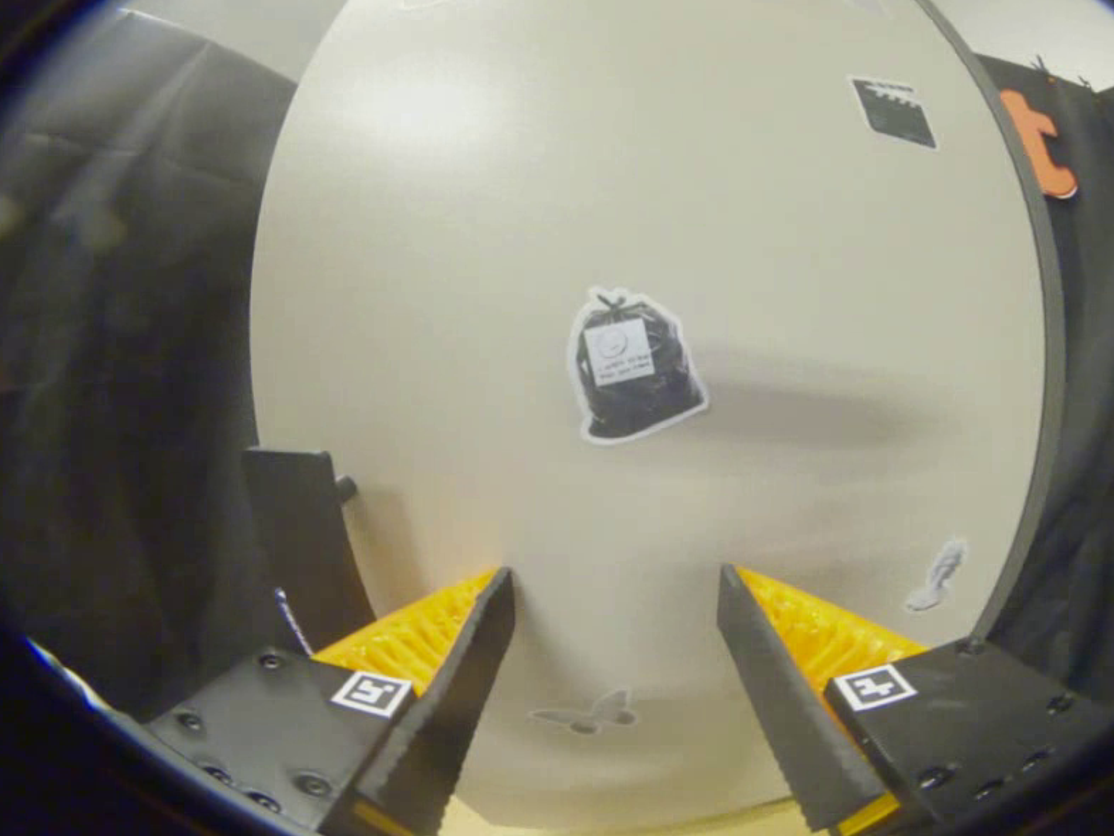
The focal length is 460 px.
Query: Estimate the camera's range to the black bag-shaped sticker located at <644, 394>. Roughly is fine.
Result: 13 cm
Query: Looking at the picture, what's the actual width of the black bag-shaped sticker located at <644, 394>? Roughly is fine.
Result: 3 cm
